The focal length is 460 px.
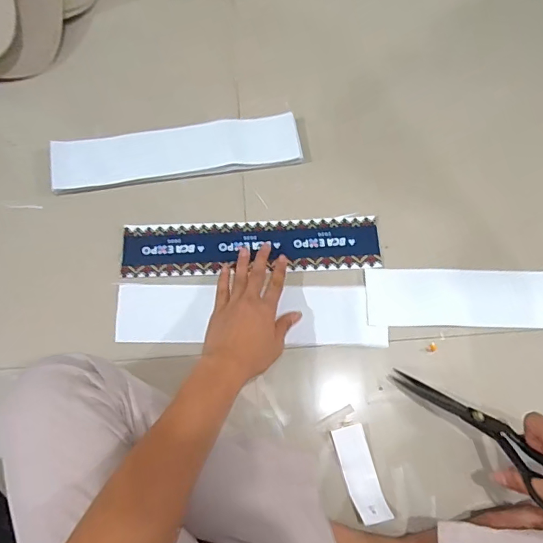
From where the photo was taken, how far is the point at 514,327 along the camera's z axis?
1.914 ft

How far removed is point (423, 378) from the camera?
0.561m

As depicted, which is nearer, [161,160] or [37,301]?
[37,301]

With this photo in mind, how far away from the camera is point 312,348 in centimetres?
58.2

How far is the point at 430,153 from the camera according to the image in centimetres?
65.9

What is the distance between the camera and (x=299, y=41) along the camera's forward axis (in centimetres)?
74.1

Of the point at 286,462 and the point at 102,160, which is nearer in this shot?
the point at 286,462

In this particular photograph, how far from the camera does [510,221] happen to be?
0.642 meters

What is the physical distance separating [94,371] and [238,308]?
0.547ft

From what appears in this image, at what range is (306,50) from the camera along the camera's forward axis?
733mm

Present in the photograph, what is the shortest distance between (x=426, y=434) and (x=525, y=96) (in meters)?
0.505

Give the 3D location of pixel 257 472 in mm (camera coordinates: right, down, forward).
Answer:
(-15, 213, 489)

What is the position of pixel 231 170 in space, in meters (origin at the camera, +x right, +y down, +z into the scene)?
(-0.057, -0.144, 0.662)

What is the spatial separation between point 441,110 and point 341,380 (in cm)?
41.7

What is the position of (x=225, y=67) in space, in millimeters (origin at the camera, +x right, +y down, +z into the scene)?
(-73, -323, 732)

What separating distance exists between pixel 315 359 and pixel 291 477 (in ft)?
0.459

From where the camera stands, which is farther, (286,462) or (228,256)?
(228,256)

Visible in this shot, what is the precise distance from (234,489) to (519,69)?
69.9 centimetres

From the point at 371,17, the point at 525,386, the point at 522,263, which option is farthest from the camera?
the point at 371,17

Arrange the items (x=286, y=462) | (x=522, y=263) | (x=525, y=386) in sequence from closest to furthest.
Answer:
(x=286, y=462) → (x=525, y=386) → (x=522, y=263)

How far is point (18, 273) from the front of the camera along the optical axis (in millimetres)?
606

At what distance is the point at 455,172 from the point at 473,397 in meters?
0.308

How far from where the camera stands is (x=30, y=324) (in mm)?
581
